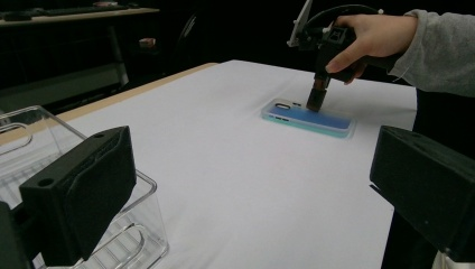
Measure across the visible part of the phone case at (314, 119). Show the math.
Physical size ≈ 15.3 cm
Endpoints: (265, 107), (353, 129)
Size in the image = sqrt((353 - 265)^2 + (129 - 107)^2) = 91 px
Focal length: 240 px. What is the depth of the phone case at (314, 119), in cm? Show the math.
Distance from the camera = focal length * physical size / size in the image = 240 * 15.3 / 91 = 40.4 cm
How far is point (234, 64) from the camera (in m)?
0.732
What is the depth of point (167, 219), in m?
0.243
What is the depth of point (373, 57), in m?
0.353
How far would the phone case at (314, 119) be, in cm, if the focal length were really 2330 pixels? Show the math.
Distance from the camera = focal length * physical size / size in the image = 2330 * 15.3 / 91 = 391.7 cm
